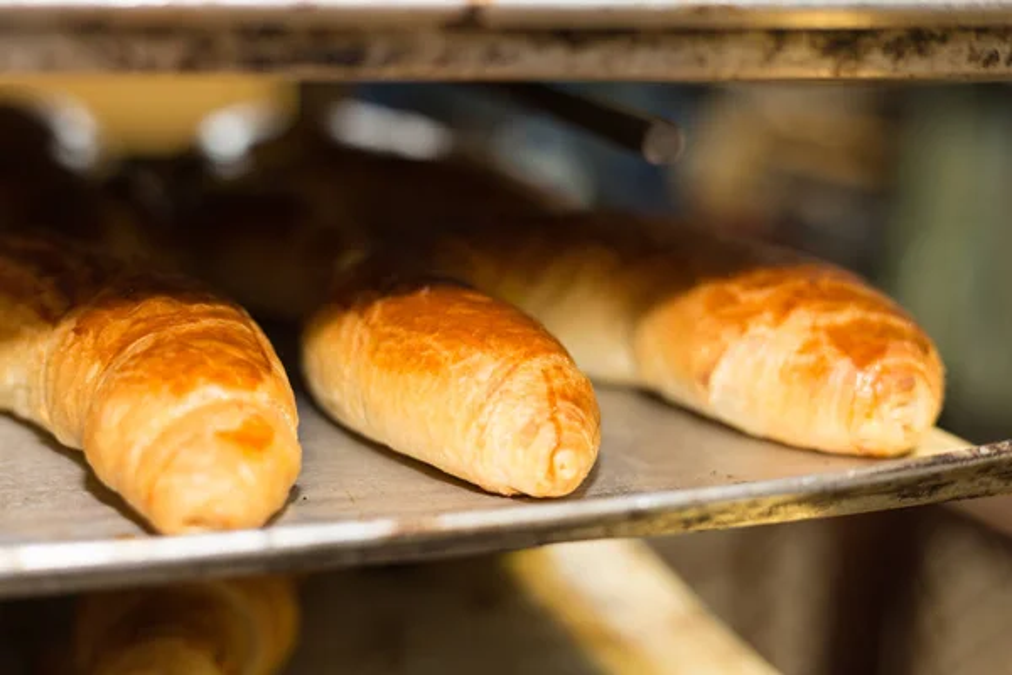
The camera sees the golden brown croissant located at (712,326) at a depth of 14.8 inches.
